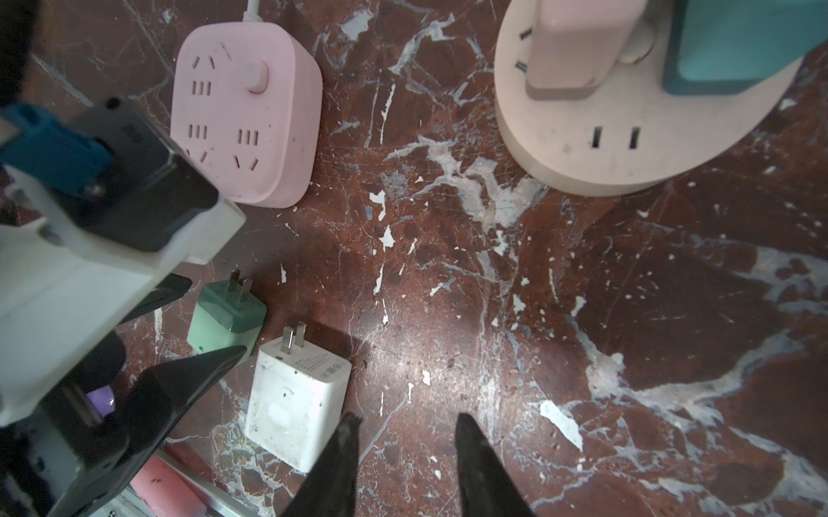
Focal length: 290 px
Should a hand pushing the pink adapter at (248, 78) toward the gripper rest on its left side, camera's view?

Yes.

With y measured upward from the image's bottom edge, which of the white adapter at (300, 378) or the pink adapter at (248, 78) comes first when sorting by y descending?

The pink adapter.

